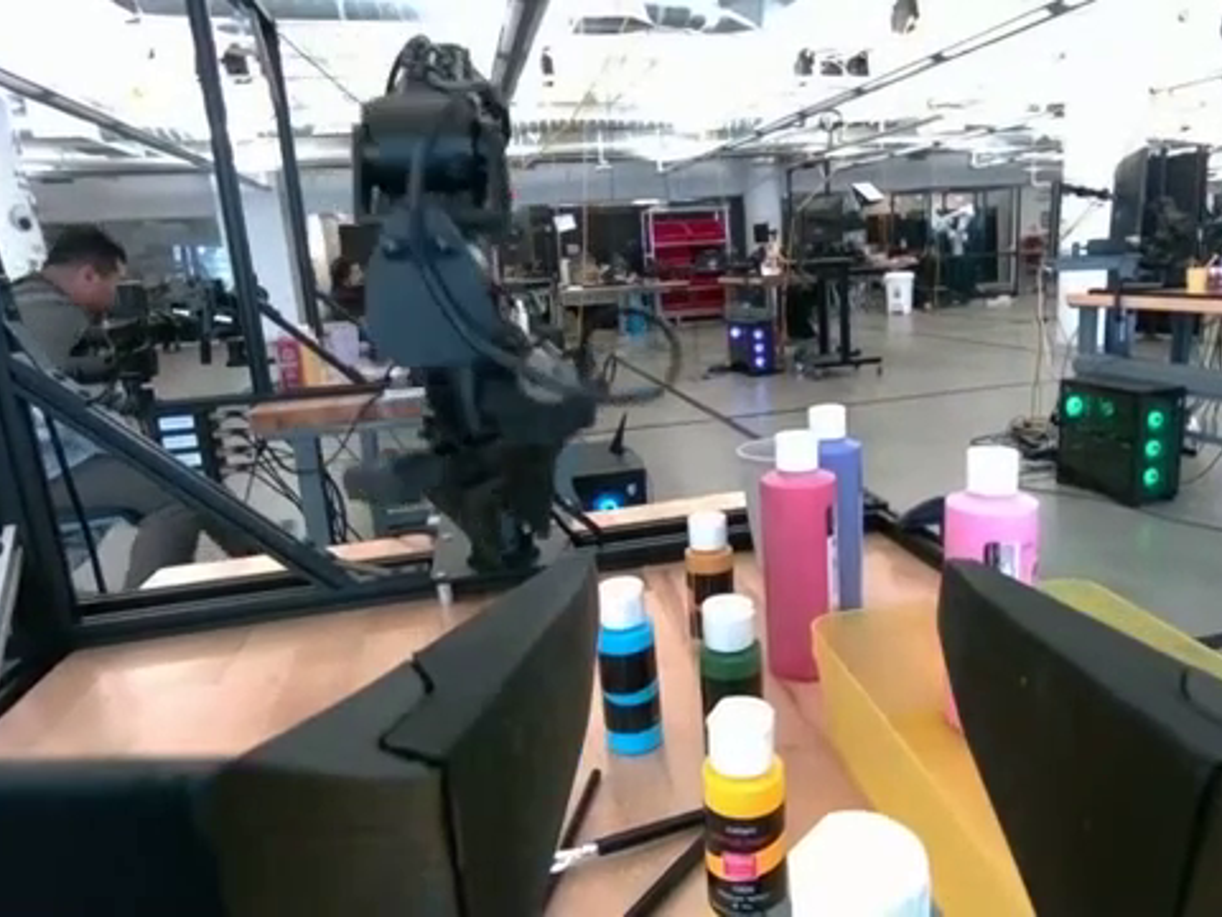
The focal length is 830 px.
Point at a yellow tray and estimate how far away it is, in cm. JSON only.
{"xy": [905, 755], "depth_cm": 35.7}
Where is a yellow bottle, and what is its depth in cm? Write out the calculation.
Location: (747, 877)
Edges: (706, 807), (783, 805)
Span in pixels = √((783 - 706)² + (807 - 805)²) = 77 px
Actual span ≈ 3.1 cm
Depth = focal length × actual span / span in pixels = 830 × 3.1 / 77 = 33.4 cm
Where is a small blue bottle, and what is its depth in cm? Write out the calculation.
Location: (630, 673)
Edges: (618, 576), (636, 754)
Span in pixels = √((636 - 618)² + (754 - 576)²) = 179 px
Actual span ≈ 10.4 cm
Depth = focal length × actual span / span in pixels = 830 × 10.4 / 179 = 48.2 cm
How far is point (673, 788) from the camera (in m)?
0.445
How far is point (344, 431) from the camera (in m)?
1.833
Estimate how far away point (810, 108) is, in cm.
516.6
